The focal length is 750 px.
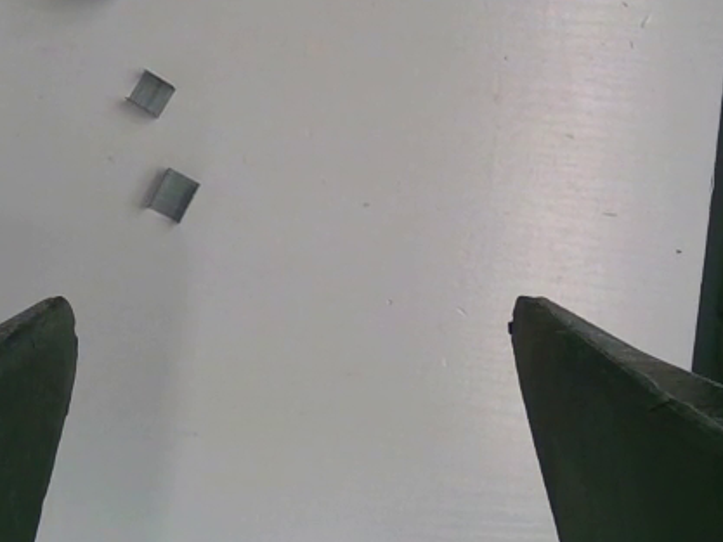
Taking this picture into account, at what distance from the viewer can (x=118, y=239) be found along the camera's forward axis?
0.878ft

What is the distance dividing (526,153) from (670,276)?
7.5 cm

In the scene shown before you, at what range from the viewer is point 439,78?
11.07 inches

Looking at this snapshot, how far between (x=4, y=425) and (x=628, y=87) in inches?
10.15

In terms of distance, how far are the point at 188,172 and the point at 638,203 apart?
0.173m

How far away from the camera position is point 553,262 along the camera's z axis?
293 millimetres

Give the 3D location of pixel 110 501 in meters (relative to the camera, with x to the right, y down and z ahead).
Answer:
(-0.093, 0.085, 0.274)

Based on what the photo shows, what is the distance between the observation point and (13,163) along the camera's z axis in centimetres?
26.0

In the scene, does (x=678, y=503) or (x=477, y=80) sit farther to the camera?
(x=477, y=80)

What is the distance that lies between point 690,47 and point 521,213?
0.308 feet

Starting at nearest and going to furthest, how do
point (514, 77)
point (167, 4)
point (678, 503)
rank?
1. point (678, 503)
2. point (167, 4)
3. point (514, 77)

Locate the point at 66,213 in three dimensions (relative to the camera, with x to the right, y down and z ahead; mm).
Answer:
(-108, -21, 264)

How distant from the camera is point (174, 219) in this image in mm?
269

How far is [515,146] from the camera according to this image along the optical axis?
288 mm

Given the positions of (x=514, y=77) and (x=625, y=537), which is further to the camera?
(x=514, y=77)

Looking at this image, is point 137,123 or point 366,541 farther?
point 366,541

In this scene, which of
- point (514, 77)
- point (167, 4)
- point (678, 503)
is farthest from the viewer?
point (514, 77)

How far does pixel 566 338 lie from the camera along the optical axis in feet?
0.410

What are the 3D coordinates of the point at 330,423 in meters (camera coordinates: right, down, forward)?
(-0.012, 0.057, 0.284)

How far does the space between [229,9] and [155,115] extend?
0.048 meters

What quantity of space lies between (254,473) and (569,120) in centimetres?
17.9

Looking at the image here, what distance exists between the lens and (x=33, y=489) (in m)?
0.125

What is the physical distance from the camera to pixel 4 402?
0.111 metres
